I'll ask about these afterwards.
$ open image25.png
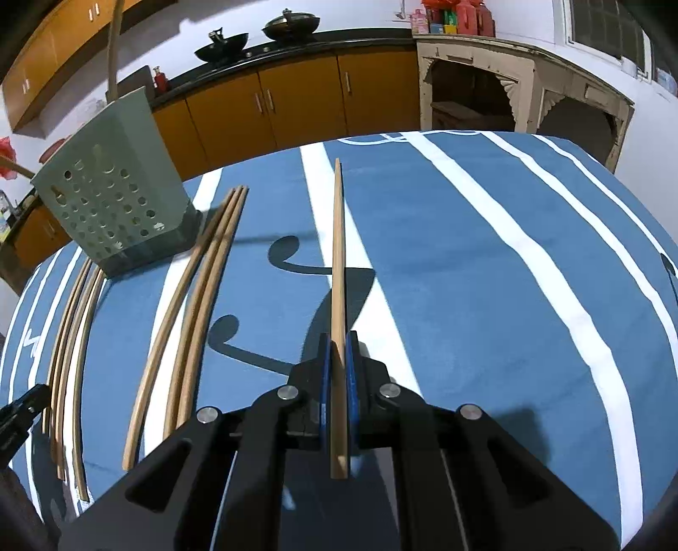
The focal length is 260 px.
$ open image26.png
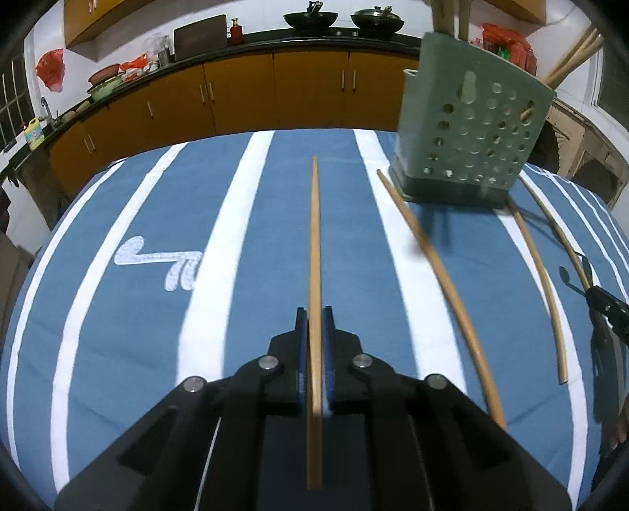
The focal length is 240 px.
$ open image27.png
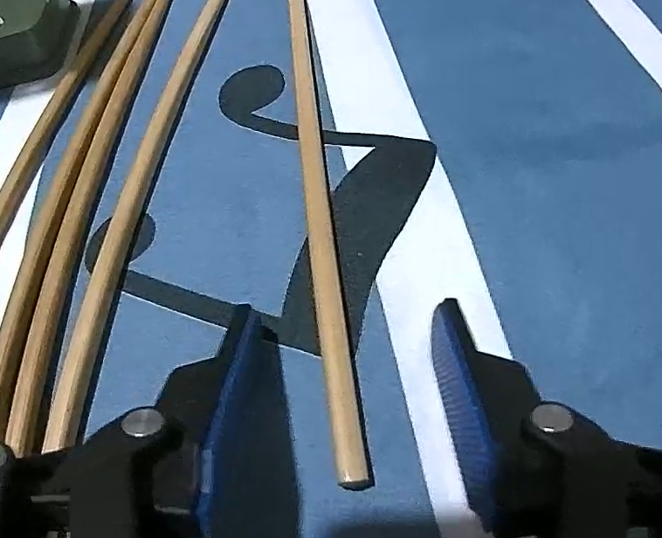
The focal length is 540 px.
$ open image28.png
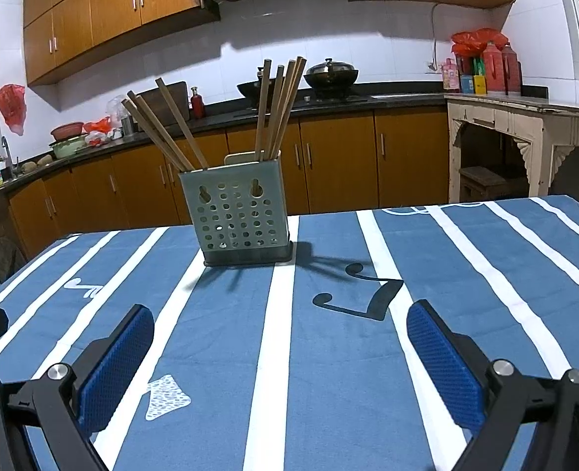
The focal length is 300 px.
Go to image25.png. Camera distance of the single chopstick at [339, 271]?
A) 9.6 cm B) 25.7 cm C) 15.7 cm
C)
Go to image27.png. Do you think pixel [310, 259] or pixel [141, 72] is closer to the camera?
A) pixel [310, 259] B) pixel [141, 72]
A)
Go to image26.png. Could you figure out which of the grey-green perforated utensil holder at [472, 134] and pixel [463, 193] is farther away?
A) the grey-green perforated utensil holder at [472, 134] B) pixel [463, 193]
B)
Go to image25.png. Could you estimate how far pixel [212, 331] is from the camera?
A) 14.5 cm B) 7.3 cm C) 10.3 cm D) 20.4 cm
A)
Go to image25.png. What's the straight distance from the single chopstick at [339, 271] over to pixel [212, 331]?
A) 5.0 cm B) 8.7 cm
B)
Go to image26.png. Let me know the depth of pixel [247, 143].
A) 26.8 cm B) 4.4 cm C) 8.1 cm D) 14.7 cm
A)
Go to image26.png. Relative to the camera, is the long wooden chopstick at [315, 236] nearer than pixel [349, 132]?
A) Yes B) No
A)
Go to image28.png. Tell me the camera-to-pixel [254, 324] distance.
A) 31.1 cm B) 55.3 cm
A)
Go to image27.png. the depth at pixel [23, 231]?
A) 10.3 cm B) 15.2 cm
B)
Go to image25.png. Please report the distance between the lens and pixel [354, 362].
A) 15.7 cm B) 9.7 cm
B)
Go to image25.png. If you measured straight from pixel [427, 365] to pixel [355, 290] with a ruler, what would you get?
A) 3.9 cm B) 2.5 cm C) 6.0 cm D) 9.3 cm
C)
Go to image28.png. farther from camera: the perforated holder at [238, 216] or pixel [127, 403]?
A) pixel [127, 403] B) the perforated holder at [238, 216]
B)
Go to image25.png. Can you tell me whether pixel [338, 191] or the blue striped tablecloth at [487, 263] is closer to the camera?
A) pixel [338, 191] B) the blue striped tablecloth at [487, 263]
B)
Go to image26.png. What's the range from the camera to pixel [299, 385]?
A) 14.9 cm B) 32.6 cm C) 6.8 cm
C)
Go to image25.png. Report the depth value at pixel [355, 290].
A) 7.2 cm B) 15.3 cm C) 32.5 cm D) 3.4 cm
B)
